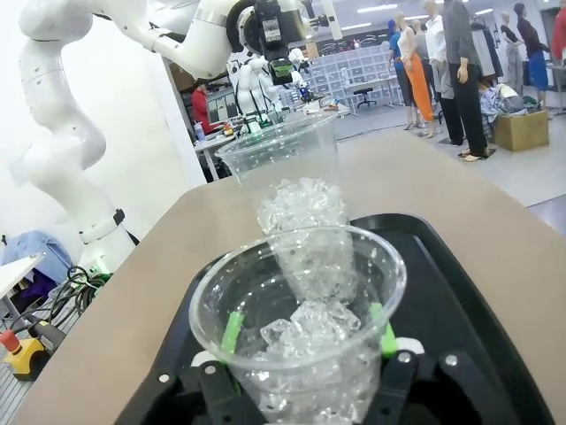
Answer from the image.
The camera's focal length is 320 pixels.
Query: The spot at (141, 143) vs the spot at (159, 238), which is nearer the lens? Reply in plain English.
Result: Should be the spot at (159, 238).
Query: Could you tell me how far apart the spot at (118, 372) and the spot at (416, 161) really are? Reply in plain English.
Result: Around 0.48 m.
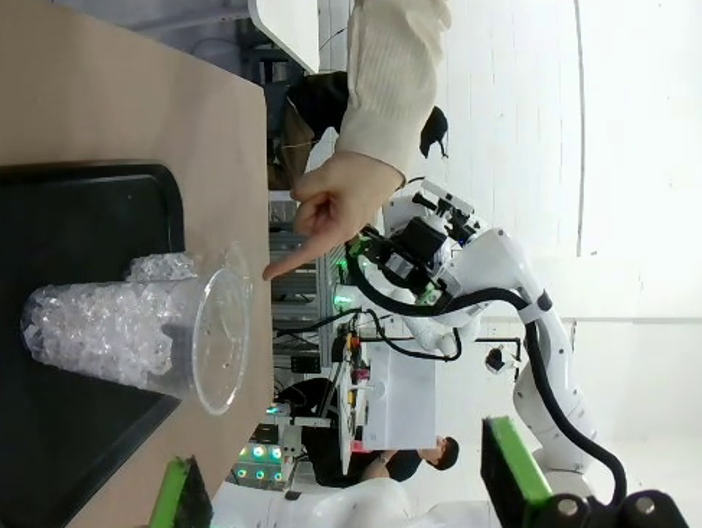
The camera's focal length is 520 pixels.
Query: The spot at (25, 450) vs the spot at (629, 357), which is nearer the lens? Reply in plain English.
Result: Should be the spot at (25, 450).
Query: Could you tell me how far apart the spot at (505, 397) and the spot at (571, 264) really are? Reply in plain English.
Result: Around 1.22 m.
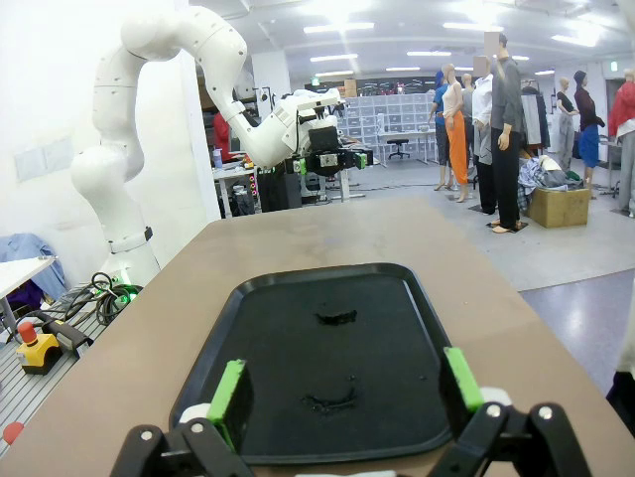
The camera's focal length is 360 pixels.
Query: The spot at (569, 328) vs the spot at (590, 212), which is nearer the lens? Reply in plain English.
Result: Should be the spot at (569, 328).
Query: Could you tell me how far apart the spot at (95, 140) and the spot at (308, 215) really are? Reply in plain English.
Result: Around 1.62 m.
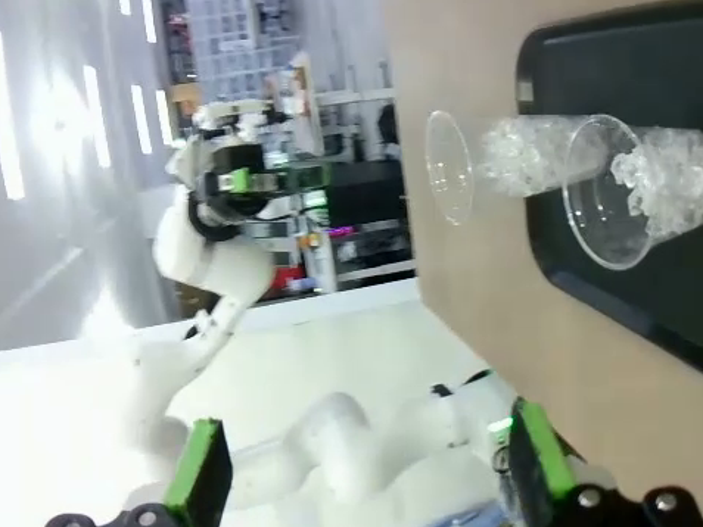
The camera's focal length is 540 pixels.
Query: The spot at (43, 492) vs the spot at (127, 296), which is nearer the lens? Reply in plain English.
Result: Should be the spot at (43, 492).
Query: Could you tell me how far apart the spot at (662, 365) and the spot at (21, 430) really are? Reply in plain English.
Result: Around 1.59 m.
